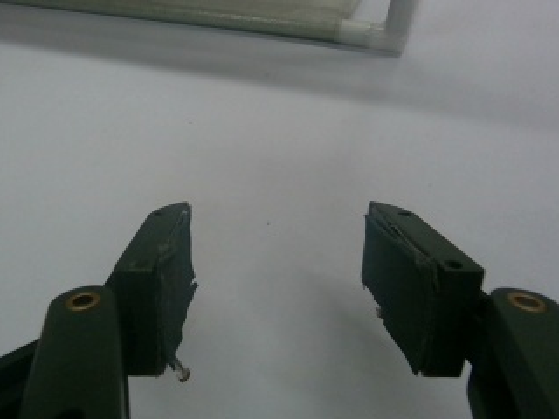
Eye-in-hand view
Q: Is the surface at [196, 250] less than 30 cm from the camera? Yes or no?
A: Yes.
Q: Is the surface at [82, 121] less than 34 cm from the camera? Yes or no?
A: Yes.
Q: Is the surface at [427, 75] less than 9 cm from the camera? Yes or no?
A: No.
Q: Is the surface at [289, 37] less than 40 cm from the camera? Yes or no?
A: Yes.
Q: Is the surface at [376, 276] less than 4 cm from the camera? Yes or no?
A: No.
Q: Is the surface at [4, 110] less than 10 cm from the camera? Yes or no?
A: No.
